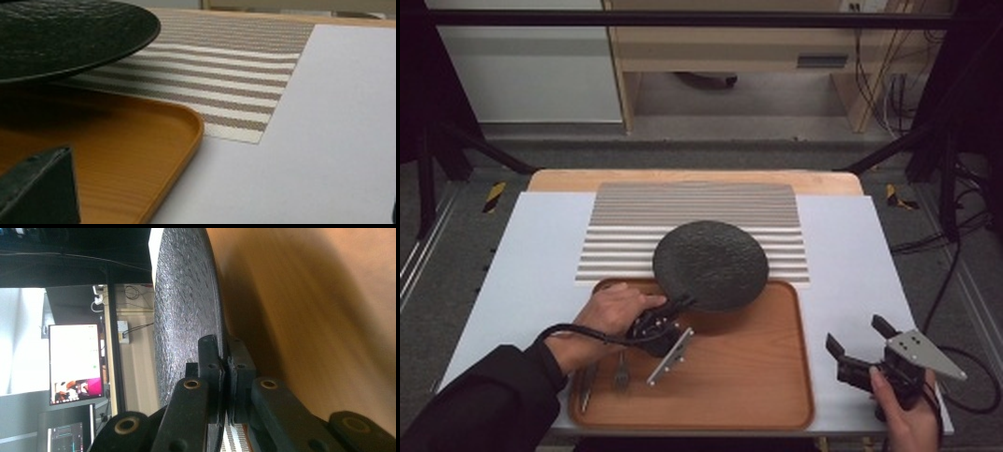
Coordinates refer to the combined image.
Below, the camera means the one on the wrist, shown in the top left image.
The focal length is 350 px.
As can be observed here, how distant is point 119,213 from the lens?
190 mm

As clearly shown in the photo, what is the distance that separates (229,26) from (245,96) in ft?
0.57

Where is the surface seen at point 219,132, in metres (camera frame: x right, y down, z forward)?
(0.016, 0.015, 0.252)

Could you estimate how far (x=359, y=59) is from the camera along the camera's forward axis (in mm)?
334

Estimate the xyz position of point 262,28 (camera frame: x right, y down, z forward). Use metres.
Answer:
(0.076, -0.099, 0.424)

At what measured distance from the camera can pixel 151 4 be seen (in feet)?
5.37

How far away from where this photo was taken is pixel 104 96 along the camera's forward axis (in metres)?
0.29

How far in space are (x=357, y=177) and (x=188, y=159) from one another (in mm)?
100

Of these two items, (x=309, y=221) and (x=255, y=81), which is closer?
(x=309, y=221)

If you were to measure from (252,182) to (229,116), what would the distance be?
0.07 metres

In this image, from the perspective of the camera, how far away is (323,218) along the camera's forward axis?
7.06 inches

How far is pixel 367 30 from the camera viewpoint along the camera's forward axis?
39.5cm

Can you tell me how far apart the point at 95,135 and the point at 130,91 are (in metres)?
0.07

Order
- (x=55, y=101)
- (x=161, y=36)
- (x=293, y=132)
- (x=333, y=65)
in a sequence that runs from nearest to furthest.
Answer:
(x=293, y=132) → (x=55, y=101) → (x=333, y=65) → (x=161, y=36)

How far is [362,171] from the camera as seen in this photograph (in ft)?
0.68

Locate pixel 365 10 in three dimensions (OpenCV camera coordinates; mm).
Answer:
(638, -384, 1348)

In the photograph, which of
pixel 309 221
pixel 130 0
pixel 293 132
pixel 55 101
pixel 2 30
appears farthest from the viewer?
pixel 130 0

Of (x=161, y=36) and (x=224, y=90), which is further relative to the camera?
(x=161, y=36)

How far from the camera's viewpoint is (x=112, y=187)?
8.16 inches

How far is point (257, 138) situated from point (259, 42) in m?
0.17

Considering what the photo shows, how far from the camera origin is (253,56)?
1.179 feet

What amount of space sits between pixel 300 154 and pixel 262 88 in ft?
0.30

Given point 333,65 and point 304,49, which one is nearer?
point 333,65
